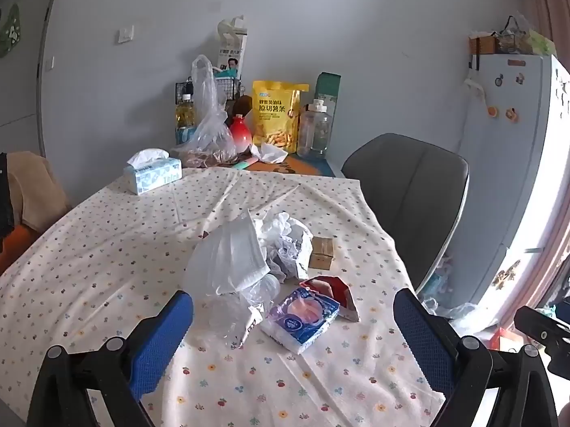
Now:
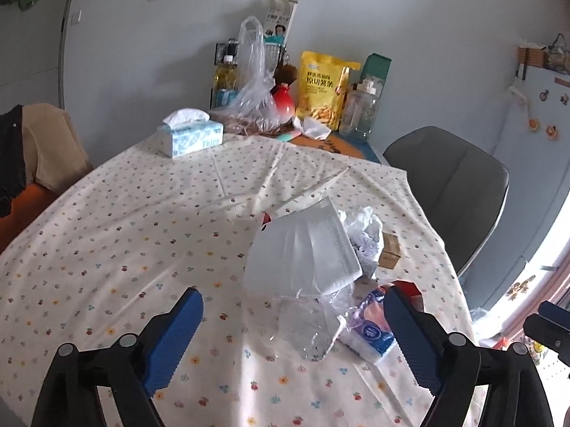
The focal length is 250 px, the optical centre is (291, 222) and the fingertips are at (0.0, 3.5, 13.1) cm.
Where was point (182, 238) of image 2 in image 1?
[140, 259]
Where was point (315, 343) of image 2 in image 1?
[234, 332]
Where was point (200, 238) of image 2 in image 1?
[154, 258]
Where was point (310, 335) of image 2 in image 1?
[230, 326]
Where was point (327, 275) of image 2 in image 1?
[241, 273]
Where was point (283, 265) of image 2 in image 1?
[209, 269]
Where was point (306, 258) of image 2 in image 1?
[226, 261]
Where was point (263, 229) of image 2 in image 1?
[200, 244]
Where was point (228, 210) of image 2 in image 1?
[179, 233]
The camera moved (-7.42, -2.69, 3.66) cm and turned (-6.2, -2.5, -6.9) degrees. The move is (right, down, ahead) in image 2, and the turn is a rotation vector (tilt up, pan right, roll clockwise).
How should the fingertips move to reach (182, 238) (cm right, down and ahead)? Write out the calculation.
In image 1: (140, 259)
Lens distortion: too large to triangulate
Estimated depth ≈ 29.1 cm
Right of the camera ≈ -13.6 cm
Down from the camera ≈ 2.1 cm
Offset = (right, down, depth) − fingertips = (-13.6, 2.1, 29.1) − (0.0, 3.5, 13.1) = (-13.6, -1.4, 16.0) cm
Between the fingers? no
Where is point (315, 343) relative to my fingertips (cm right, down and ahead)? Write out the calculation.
In image 1: (234, 332)
Lens distortion: too large to triangulate
Estimated depth ≈ 18.6 cm
Right of the camera ≈ 2.0 cm
Down from the camera ≈ 9.9 cm
Offset = (right, down, depth) − fingertips = (2.0, 9.9, 18.6) − (0.0, 3.5, 13.1) = (2.0, 6.4, 5.5) cm
Between the fingers? no
